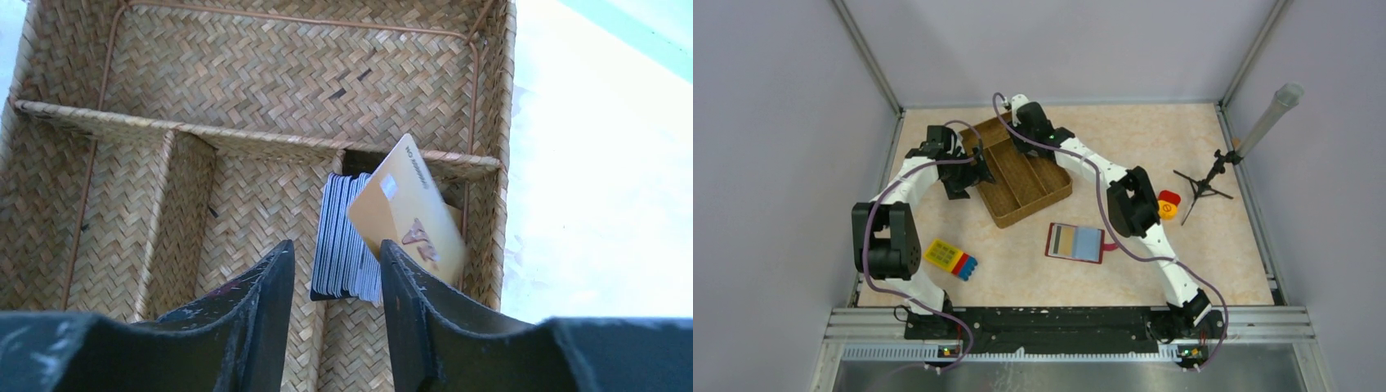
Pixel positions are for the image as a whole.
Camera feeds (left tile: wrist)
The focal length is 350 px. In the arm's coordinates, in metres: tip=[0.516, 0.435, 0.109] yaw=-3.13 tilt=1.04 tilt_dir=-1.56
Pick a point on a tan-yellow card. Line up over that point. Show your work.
Tan-yellow card: pixel (409, 214)
Spot straight below the gripper: (337, 248)
Offset right in the picture ~ 0.032 m
Offset up in the picture ~ 0.015 m
Picture right, in the arm's axes = (cos(yaw), sin(yaw)) = (cos(-3.13), sin(-3.13)) = (-1.000, -0.012)
Picture up, in the arm's axes = (-sin(yaw), cos(yaw)) = (0.012, -1.000)
Move = offset right * picture right + offset up * picture up = 0.032 * (-1.000, -0.012) + 0.015 * (0.012, -1.000) = (-0.032, -0.015) m
Goal = tip + move = (0.516, 0.435) + (-0.032, -0.015) = (0.484, 0.420) m
Distance to move = sqrt((-0.032)**2 + (-0.015)**2) = 0.035 m
Lined up already (within 0.02 m)? 0.035 >= 0.02, so no
